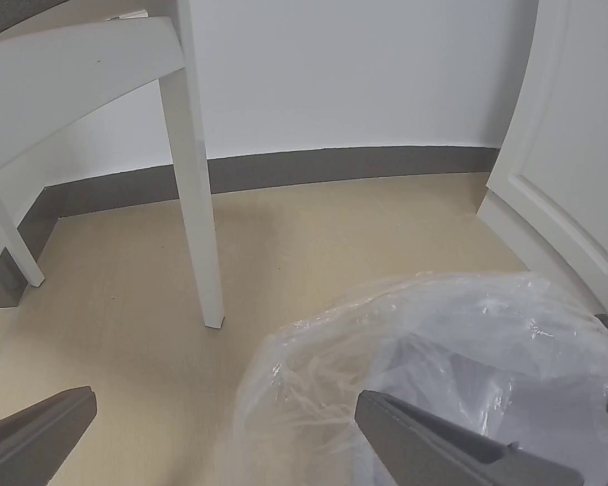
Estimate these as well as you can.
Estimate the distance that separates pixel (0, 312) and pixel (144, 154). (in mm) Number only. 452
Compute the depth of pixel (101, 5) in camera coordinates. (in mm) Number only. 134
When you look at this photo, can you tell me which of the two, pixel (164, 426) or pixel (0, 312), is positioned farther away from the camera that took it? pixel (0, 312)
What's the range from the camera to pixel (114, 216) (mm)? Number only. 578
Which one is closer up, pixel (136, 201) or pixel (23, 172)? pixel (23, 172)
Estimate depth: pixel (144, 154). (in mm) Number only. 558
